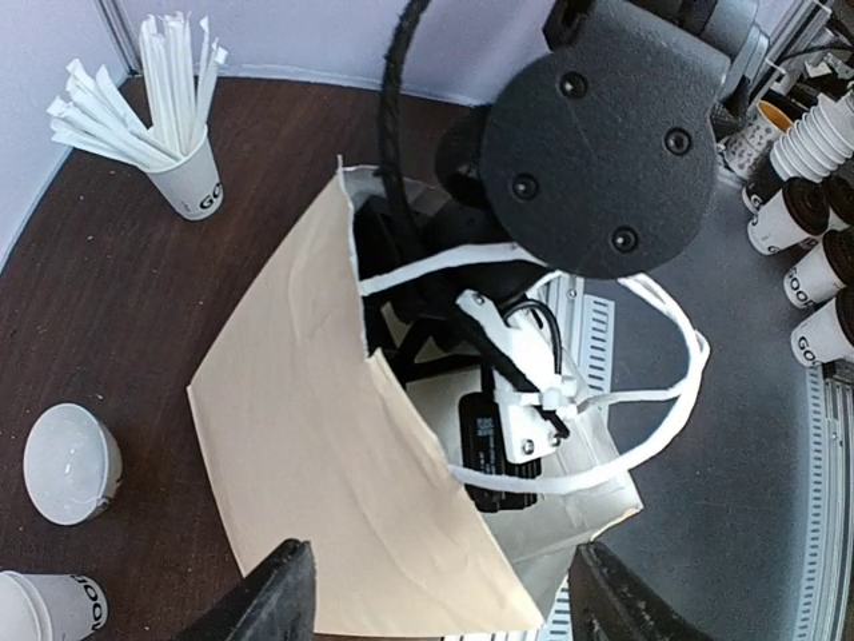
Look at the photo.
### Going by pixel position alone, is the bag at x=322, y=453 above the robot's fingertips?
yes

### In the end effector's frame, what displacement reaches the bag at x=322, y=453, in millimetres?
53 mm to the left / 38 mm down / 85 mm forward

